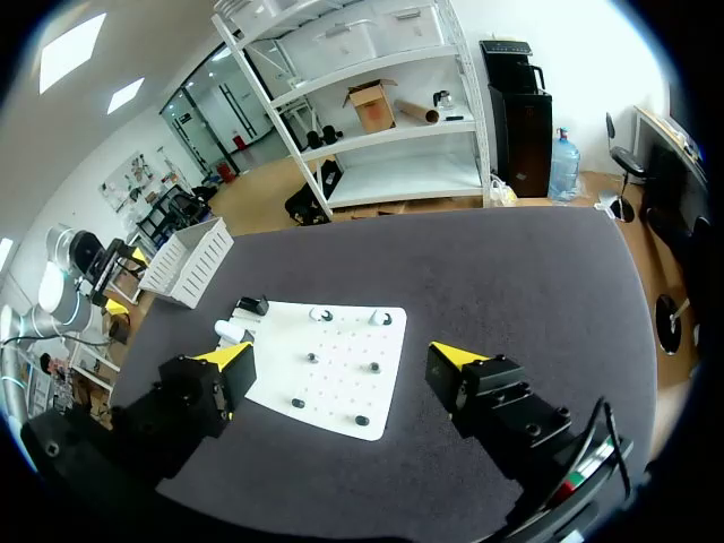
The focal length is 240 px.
Along the camera's optical axis, how much farther is the spot at x=155, y=336 than the spot at x=501, y=209 (cm)? Format: JSON
Answer: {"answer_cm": 13.8}
Can you tell me whether the spot at x=508, y=281 or the spot at x=368, y=270 is closer to the camera? Format: JSON
Answer: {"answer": "spot at x=508, y=281"}
how far away is the spot at x=290, y=117 from the camera in this shot
In cm, please. Format: JSON
Answer: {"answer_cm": 254.8}
Checking: how far is the spot at x=503, y=218 from my camera right now (cm)? Format: JSON
Answer: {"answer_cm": 31.3}
Tell me how far it is between the spot at x=155, y=336 and the spot at x=368, y=270. In cm, please. Format: JSON
Answer: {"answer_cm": 58.4}
